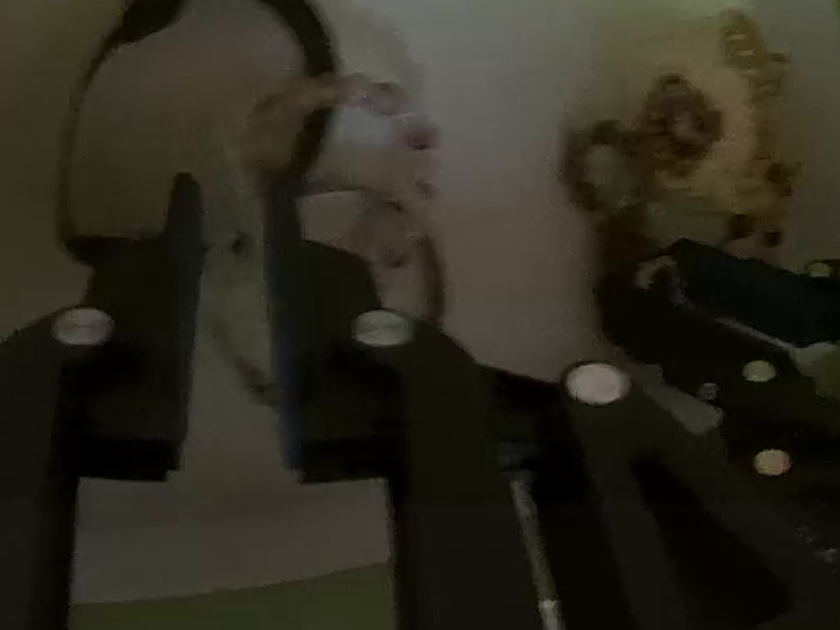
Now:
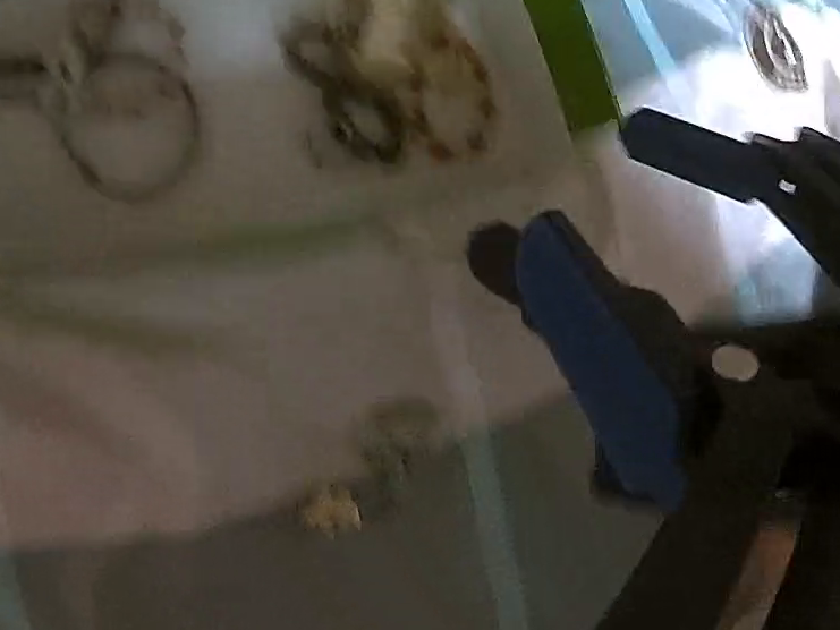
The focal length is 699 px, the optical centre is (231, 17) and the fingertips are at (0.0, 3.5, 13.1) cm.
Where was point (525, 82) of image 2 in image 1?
[825, 225]
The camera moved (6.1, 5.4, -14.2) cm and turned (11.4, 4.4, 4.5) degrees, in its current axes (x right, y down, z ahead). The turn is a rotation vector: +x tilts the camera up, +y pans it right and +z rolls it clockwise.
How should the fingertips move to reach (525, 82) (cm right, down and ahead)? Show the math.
Match in image 1: (825, 225)
Lens distortion: too large to triangulate
Depth by eye ≈ 31.1 cm
Right of the camera ≈ 14.0 cm
Down from the camera ≈ 3.1 cm
From the fingertips = (right, down, depth) - fingertips = (14.0, 3.1, 31.1) - (0.0, 3.5, 13.1) = (14.0, -0.4, 18.0) cm
If I closed now, would that point be between the fingertips? no
